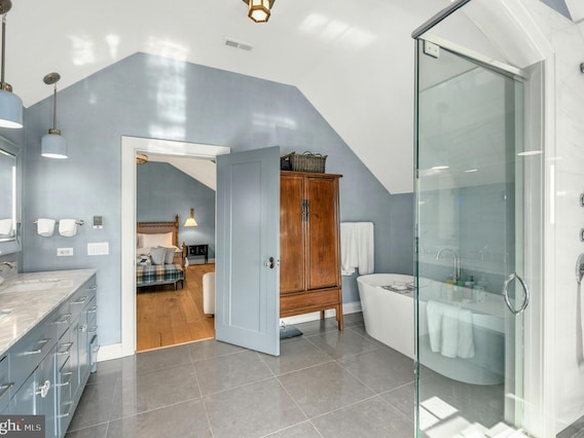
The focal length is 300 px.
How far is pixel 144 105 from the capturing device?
3207mm

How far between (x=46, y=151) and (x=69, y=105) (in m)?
0.69

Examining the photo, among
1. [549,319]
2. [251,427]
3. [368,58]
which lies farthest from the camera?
[368,58]

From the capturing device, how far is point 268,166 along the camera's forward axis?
307 centimetres

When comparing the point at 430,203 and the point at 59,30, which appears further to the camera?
the point at 59,30

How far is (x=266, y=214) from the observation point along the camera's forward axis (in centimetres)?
307

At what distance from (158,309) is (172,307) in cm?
19

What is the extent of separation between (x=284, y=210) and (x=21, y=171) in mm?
2379

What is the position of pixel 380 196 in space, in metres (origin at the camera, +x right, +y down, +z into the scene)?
(1.38, -0.34, 4.57)

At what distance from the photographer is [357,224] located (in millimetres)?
4282

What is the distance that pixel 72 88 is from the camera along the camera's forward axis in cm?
293

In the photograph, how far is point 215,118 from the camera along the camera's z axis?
352 cm

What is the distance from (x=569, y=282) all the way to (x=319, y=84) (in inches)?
125

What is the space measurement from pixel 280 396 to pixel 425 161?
6.59 feet

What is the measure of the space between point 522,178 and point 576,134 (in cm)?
50

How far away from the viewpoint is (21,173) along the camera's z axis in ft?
8.83

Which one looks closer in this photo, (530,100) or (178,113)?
(530,100)

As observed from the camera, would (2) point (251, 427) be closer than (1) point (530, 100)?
No

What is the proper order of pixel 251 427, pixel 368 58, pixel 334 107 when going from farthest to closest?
pixel 334 107
pixel 368 58
pixel 251 427

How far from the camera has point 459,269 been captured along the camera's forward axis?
1738mm

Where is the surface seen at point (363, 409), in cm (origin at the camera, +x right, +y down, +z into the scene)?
(52, 137, 214)

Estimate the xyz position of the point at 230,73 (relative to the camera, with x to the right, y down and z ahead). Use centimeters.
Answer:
(-72, -174, 359)

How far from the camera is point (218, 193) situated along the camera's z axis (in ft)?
11.2
